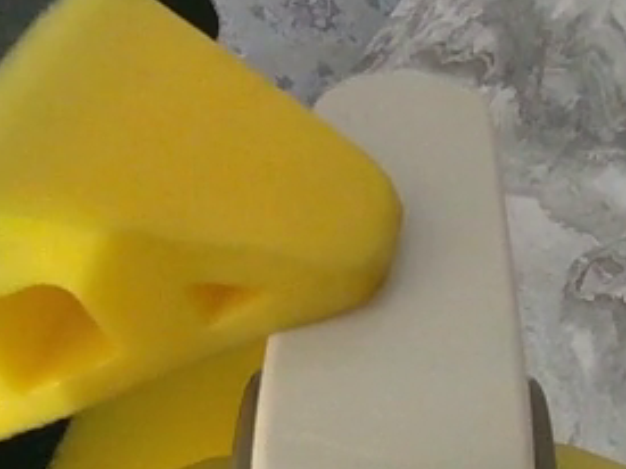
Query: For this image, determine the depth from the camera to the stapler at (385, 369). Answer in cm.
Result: 7.6 cm.
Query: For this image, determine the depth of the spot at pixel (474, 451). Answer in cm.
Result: 7.1 cm.
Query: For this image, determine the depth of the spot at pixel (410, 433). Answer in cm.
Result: 7.2 cm.
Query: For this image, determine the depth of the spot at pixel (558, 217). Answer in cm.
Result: 33.8 cm.
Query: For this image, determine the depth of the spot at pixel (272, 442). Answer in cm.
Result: 7.3 cm.
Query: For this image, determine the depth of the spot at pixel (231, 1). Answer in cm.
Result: 61.2 cm.
